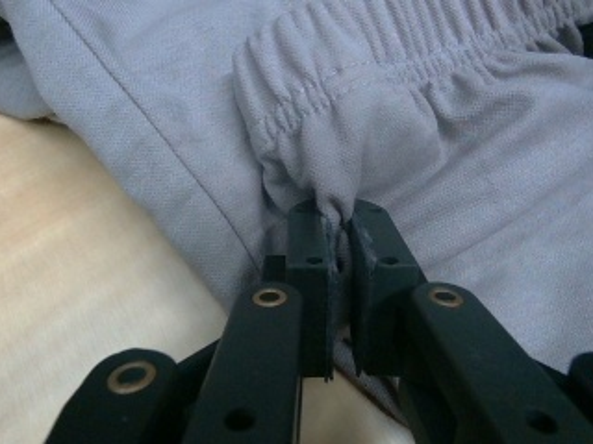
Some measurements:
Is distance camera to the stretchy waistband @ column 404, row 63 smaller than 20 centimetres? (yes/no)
Yes.
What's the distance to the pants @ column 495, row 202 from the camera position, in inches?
4.0 inches.
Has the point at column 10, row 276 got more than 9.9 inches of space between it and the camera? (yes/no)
No.
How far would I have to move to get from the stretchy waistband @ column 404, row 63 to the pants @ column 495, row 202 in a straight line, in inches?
1.8 inches.
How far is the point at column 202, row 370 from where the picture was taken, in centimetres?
6.7 centimetres.
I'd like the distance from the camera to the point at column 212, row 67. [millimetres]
118 millimetres.
